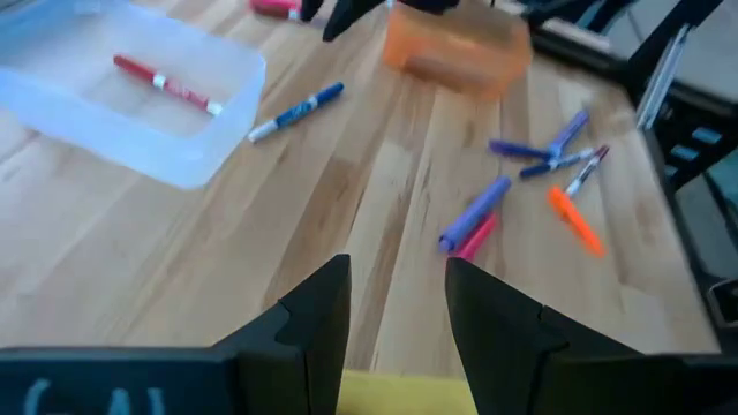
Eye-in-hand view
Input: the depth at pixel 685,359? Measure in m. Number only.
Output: 0.037
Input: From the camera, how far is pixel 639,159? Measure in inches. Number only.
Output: 20.1
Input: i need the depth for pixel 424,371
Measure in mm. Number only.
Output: 268
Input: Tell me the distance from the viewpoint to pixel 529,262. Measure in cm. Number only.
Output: 35.3
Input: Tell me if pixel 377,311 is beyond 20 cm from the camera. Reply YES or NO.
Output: YES
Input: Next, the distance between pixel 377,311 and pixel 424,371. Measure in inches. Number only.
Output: 2.1
